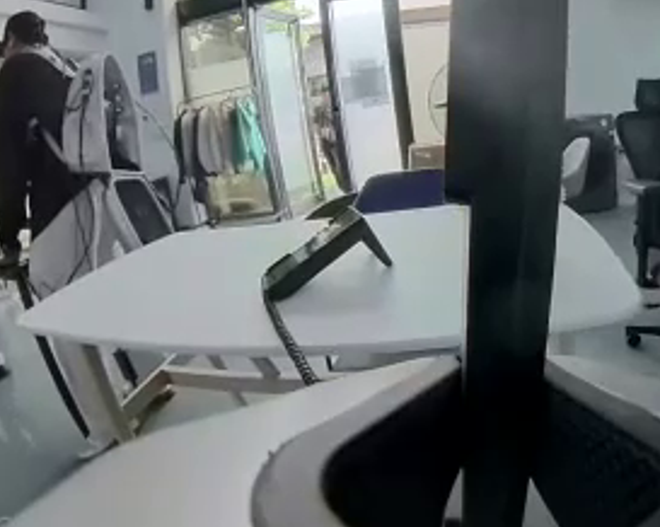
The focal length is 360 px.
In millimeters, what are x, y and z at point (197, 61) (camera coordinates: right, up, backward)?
(-1676, 2178, -4018)

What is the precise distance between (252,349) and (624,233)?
2613 mm

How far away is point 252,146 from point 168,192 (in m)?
1.17

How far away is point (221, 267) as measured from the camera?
2.758ft

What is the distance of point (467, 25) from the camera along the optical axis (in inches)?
2.52

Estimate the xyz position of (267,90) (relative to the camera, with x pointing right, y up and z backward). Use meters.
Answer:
(-0.780, 1.822, -3.902)

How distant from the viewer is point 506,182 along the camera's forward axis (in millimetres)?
71

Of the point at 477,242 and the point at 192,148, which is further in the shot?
the point at 192,148

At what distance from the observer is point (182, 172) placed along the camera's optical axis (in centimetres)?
395.6

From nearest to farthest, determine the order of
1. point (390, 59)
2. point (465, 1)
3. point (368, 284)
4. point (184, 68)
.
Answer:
1. point (465, 1)
2. point (368, 284)
3. point (390, 59)
4. point (184, 68)

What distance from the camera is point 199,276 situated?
807 mm

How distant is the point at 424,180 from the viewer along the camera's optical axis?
1.09 metres

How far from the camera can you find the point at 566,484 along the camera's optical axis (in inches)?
3.13

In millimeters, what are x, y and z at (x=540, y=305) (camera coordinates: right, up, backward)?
(47, -12, -77)

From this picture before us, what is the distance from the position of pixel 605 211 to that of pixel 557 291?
290.7cm

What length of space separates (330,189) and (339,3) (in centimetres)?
202.8

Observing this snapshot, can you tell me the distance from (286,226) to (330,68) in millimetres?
3175

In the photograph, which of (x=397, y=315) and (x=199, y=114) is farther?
(x=199, y=114)

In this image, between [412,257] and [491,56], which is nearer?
[491,56]

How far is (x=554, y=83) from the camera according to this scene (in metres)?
0.06

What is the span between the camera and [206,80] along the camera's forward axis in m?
4.05

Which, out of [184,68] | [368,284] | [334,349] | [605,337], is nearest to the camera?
[334,349]

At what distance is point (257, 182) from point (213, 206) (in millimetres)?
674
